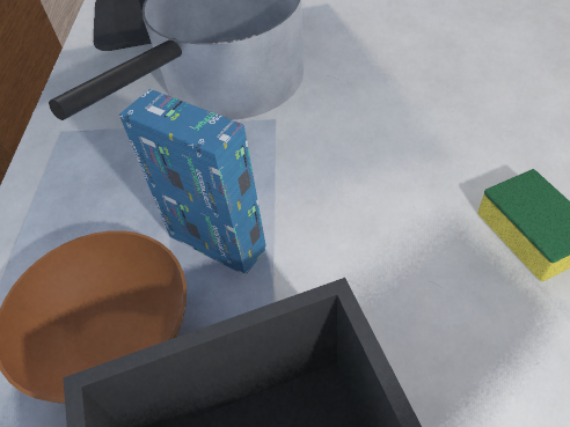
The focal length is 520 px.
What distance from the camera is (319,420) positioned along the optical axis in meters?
0.429

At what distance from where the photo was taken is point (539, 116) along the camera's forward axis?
0.642 metres

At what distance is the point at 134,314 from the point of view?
19.83 inches

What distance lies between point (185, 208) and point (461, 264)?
27.5 cm

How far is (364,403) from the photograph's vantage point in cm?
39.7

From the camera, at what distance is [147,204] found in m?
0.597

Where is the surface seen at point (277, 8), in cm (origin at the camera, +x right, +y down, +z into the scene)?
(-1.1, -29.1, 73.9)

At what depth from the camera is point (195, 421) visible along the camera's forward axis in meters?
0.436

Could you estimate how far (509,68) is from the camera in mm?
705

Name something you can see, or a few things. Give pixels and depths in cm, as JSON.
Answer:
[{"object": "box", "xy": [198, 177], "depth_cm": 43.3}, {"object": "sponge", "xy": [539, 225], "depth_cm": 49.2}, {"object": "pot", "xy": [214, 17], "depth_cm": 77.2}]

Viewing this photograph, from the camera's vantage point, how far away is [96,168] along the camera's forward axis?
0.641 meters

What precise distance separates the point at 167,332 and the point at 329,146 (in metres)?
0.297

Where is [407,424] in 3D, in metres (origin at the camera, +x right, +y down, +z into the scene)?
(0.072, 0.124, 0.309)
